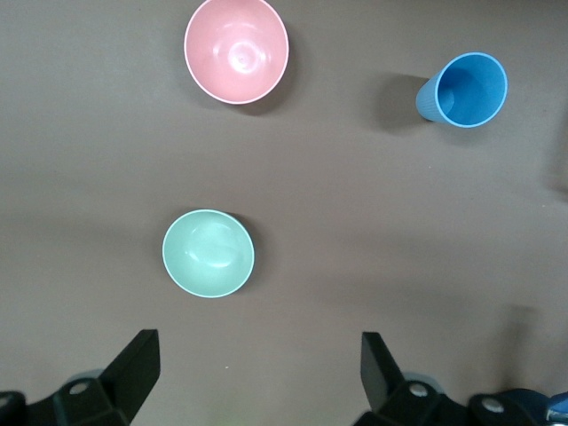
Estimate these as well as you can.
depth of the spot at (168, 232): 0.50 meters
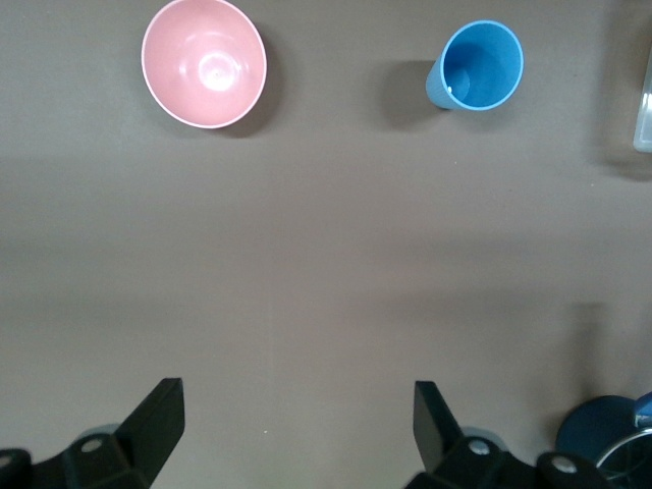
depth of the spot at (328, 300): 0.55 meters
